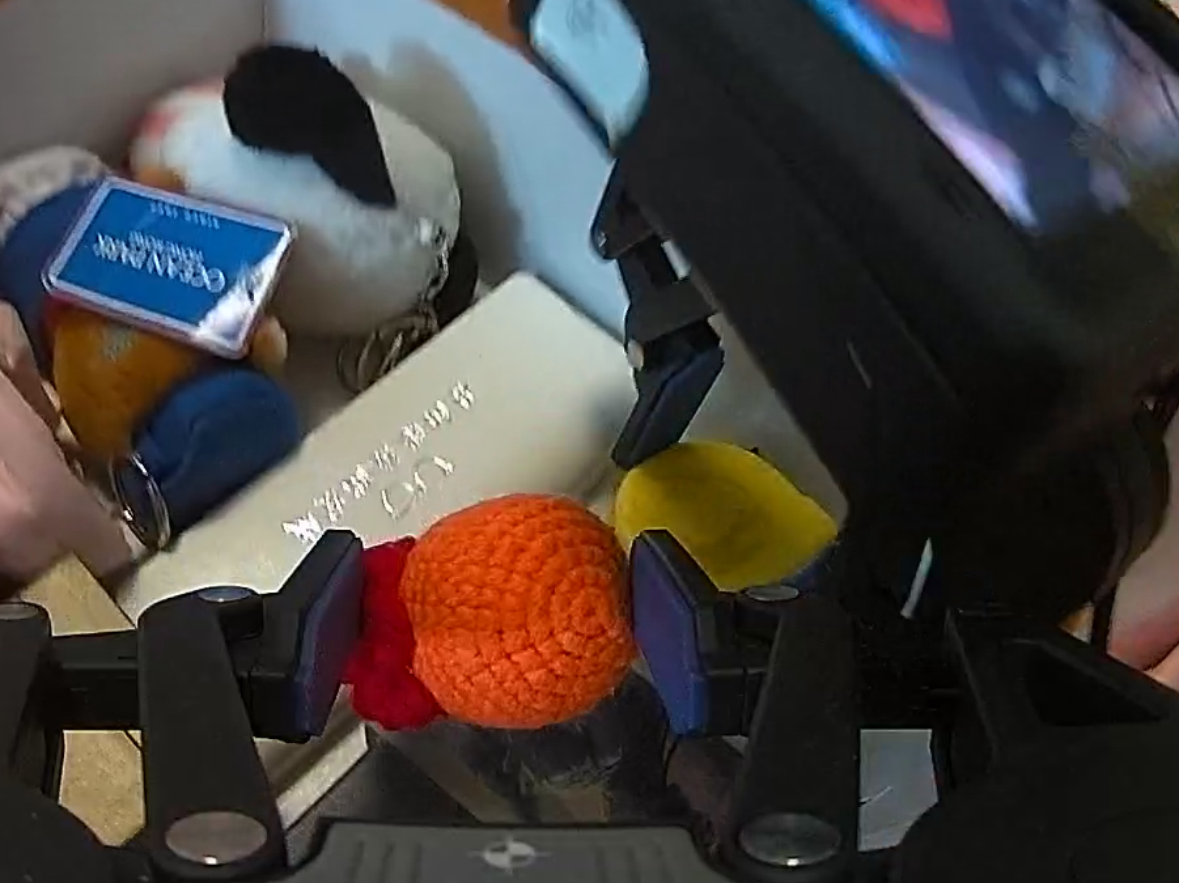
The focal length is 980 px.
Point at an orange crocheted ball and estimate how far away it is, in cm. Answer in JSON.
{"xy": [513, 594], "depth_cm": 12.9}
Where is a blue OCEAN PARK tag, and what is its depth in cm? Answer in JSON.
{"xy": [149, 258], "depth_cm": 23.2}
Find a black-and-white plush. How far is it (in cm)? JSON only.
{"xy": [288, 140], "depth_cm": 23.4}
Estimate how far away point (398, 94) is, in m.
0.285
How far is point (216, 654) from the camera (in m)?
0.087
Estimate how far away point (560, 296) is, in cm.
28.5
